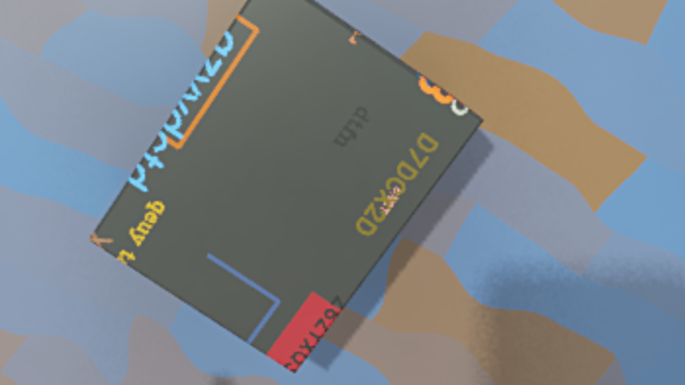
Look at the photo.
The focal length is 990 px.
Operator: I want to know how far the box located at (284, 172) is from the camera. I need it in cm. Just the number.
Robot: 23.5
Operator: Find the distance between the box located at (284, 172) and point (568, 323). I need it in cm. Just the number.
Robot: 11.2
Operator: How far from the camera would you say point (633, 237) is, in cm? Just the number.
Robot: 29.6
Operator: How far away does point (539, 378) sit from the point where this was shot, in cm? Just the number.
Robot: 30.4
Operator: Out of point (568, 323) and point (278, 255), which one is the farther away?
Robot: point (568, 323)
